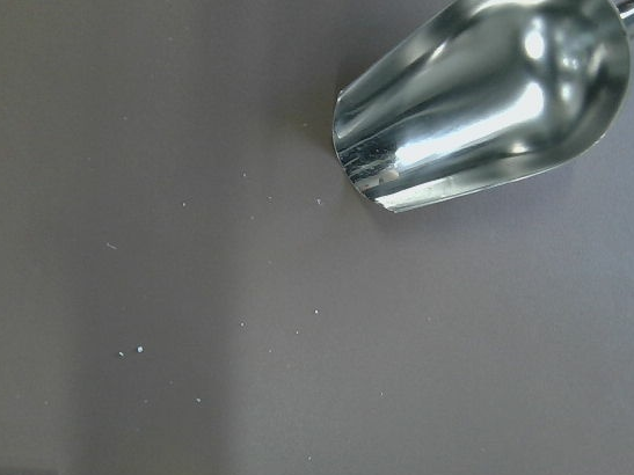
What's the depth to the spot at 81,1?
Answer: 11.4 inches
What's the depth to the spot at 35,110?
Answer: 11.6 inches
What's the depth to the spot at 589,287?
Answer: 12.2 inches
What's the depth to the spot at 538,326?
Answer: 12.2 inches
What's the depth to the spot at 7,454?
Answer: 12.2 inches
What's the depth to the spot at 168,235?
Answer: 11.9 inches
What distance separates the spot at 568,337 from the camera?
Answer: 12.2 inches
